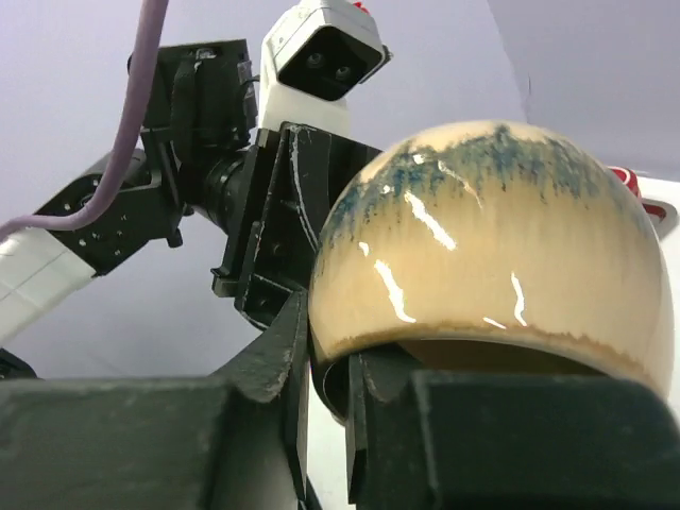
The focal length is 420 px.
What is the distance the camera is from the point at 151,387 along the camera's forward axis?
0.03 metres

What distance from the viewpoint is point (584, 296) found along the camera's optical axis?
83 mm

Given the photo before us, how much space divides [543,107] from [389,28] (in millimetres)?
366

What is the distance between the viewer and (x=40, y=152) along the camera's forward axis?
52.9cm

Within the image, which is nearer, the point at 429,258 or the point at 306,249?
the point at 429,258

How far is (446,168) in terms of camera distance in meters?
0.10

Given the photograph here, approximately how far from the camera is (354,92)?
66.9cm

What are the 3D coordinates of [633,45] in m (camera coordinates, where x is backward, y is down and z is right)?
(-0.594, -0.295, 0.415)

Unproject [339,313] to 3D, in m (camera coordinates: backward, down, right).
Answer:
(-0.101, 0.015, 0.000)

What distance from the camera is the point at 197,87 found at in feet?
0.78

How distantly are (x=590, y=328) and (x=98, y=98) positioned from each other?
2.029 feet

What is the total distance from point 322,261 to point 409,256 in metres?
0.03

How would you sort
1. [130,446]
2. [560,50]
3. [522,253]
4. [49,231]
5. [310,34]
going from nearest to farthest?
1. [130,446]
2. [522,253]
3. [310,34]
4. [49,231]
5. [560,50]

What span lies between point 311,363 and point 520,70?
85.4 cm

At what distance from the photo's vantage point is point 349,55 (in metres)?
0.20

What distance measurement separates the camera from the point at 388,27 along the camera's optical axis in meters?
0.66

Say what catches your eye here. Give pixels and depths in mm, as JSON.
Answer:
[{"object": "mug", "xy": [489, 244], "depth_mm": 86}]

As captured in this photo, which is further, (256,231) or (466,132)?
(256,231)
